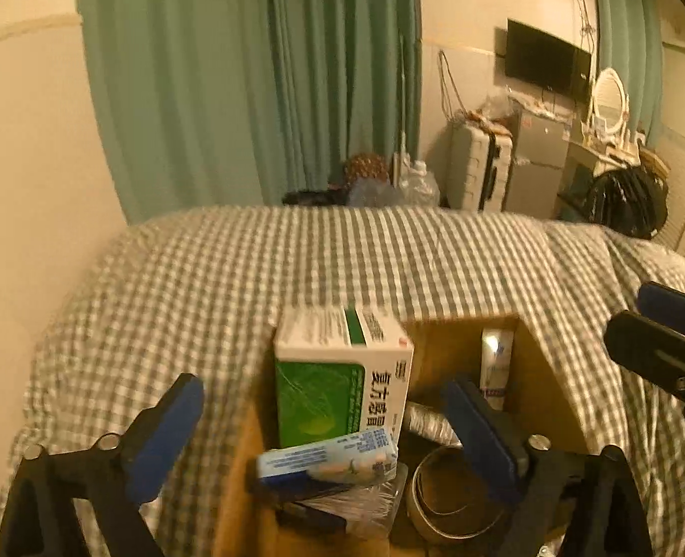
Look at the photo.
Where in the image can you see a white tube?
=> (496, 365)
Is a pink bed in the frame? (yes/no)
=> No
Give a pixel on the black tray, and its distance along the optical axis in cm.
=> This photo doesn't show any black tray.
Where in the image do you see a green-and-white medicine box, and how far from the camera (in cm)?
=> (340, 380), 16 cm
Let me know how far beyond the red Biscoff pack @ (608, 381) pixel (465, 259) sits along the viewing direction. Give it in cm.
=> No red Biscoff pack in view, so I can't say.
